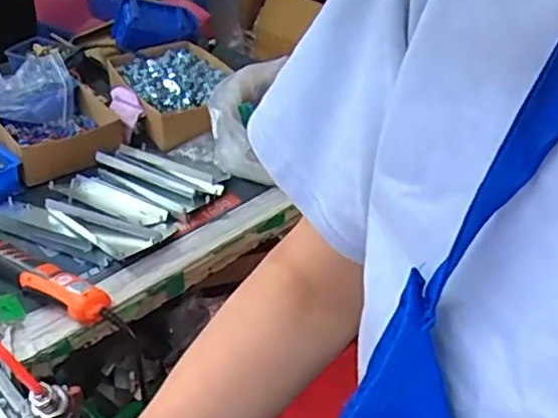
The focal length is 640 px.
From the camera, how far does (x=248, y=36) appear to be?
154.2 cm

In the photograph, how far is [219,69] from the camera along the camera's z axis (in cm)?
114.9

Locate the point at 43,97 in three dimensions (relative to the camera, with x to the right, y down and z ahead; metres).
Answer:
(-0.393, -0.186, 1.029)

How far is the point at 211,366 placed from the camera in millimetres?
374

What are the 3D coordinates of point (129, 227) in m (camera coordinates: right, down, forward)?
(-0.199, 0.025, 0.831)

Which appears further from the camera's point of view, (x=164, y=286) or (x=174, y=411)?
(x=164, y=286)

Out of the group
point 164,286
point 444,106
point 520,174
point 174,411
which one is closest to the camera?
point 520,174

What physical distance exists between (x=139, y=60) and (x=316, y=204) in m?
0.908

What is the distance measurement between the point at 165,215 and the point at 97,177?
0.150 metres

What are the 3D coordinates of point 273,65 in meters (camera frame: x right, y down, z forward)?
(-0.010, -0.242, 1.087)

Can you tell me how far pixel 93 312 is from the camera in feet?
2.296

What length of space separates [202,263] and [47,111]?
0.414 meters

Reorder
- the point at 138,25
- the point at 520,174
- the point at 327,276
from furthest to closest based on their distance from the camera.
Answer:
the point at 138,25 → the point at 327,276 → the point at 520,174

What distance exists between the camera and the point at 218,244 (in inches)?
33.61

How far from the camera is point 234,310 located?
389 millimetres

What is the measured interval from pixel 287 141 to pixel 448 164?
5.10 inches

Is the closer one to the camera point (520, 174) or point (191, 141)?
point (520, 174)

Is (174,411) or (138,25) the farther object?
(138,25)

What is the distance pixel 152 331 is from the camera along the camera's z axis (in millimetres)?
1031

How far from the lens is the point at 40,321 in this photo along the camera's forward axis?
721 mm

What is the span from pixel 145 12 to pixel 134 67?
117mm

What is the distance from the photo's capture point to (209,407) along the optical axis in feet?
1.196

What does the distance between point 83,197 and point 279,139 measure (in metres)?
0.636
